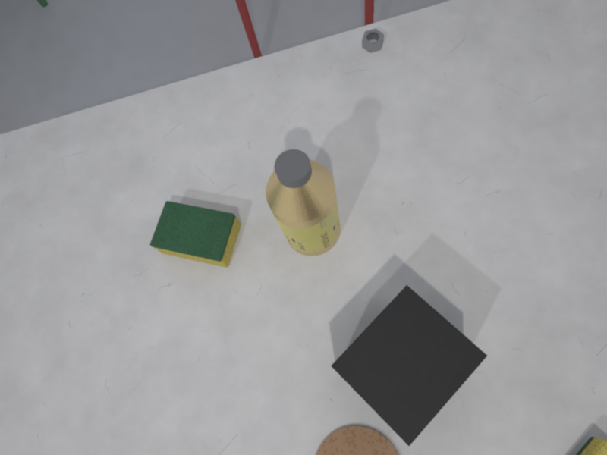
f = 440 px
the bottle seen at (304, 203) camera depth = 38.2 cm
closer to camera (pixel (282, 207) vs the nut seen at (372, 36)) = Pixel (282, 207)
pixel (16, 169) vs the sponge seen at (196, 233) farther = Pixel (16, 169)
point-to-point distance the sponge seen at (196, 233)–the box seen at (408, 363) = 26.4 cm
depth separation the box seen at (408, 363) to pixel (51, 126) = 24.4 cm
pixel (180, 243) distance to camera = 48.7 cm
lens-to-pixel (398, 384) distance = 36.1 cm
